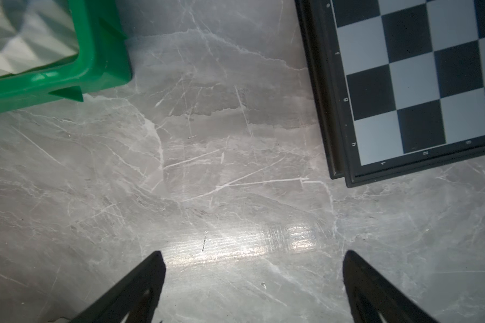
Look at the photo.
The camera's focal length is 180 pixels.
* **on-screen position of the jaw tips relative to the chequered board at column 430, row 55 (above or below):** below
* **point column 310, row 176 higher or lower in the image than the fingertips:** higher
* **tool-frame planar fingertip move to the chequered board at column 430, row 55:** 14 cm right, 9 cm up
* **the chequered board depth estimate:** 15 cm
